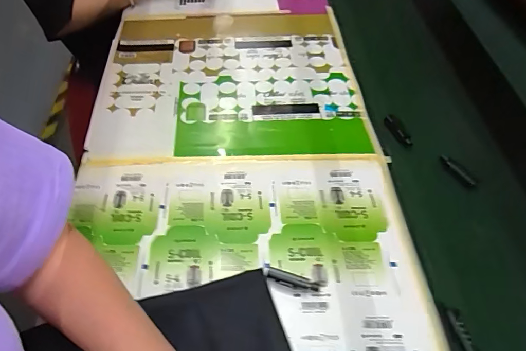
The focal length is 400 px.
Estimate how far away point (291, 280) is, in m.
0.407
